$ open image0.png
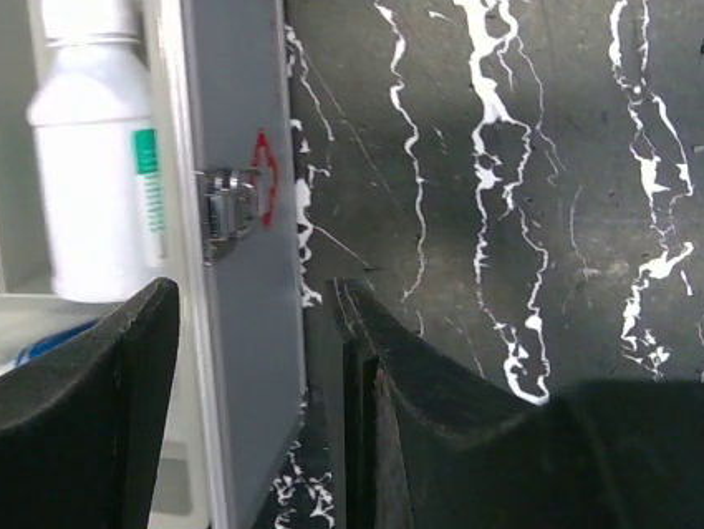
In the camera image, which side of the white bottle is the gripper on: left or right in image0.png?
right

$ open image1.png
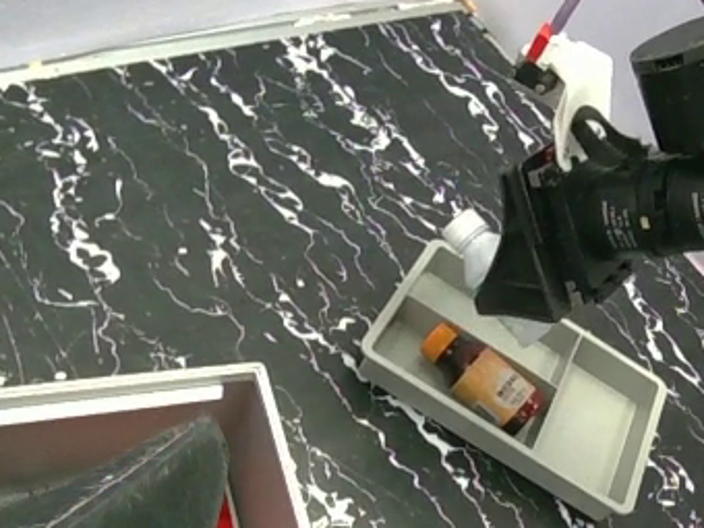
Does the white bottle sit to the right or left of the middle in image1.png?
right

